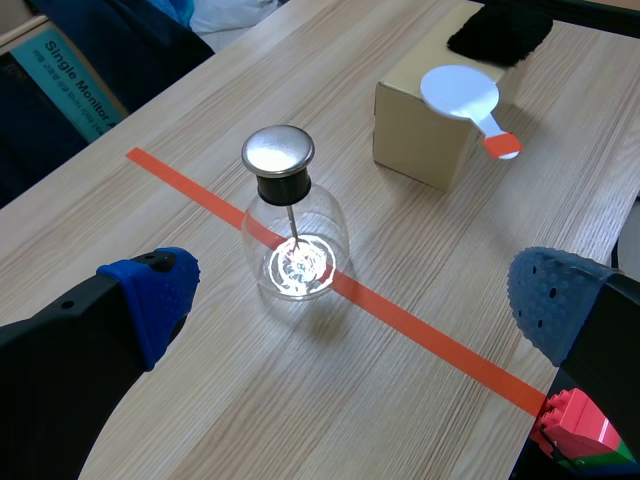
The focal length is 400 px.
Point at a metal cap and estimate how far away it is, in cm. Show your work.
Position in the image: (278, 150)
Opposite edges: (242, 151), (314, 151)
Apparent size = 314 - 242 = 72 px
Actual size ≈ 4.8 cm
Distance = focal length × actual size / apparent size = 400 × 4.8 / 72 = 26.7 cm
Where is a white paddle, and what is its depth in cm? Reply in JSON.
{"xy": [456, 90], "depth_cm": 35.1}
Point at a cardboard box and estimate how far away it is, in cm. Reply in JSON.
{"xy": [421, 144], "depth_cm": 39.3}
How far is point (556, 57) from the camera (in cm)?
52.9
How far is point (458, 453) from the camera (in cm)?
29.2
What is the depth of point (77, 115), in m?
0.557
